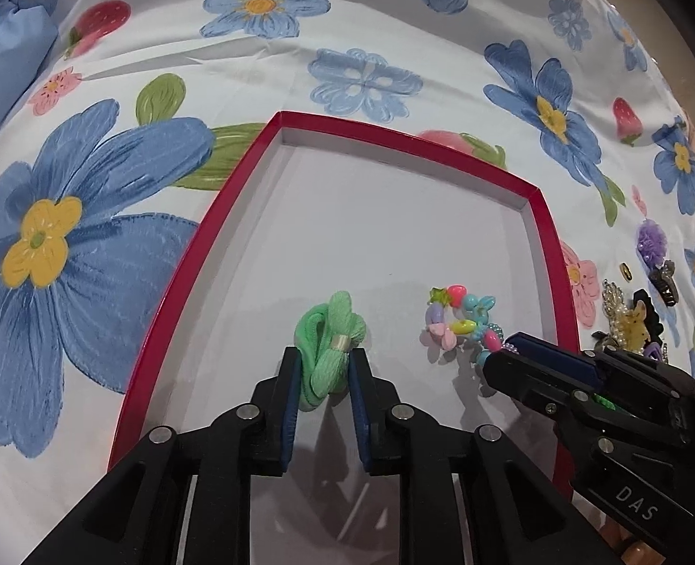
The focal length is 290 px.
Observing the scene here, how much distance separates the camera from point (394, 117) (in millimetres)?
233

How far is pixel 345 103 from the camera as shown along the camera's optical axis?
0.760 ft

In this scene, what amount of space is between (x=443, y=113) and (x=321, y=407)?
0.273 m

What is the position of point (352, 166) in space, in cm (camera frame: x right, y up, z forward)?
(0.5, 8.2, 19.5)

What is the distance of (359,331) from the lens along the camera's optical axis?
13.2 centimetres

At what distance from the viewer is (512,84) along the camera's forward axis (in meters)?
0.294

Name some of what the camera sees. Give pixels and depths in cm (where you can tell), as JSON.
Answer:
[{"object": "green hair tie", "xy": [330, 346]}, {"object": "floral sheet", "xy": [384, 35]}, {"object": "red-rimmed tray", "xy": [238, 195], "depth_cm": 15.3}]

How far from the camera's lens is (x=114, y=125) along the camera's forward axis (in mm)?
157

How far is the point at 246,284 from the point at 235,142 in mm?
113

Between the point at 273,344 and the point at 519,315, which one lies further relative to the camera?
the point at 519,315

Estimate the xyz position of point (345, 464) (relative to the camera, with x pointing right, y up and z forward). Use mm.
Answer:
(1, -80, 110)

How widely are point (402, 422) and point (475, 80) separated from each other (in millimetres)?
383

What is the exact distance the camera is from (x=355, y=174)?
0.192 metres

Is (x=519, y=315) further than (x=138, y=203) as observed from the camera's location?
Yes

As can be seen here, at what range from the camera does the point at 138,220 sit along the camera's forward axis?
0.136 m

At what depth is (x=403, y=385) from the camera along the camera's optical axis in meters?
0.132

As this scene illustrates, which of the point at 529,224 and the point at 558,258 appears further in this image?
the point at 529,224

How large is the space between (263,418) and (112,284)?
117 mm
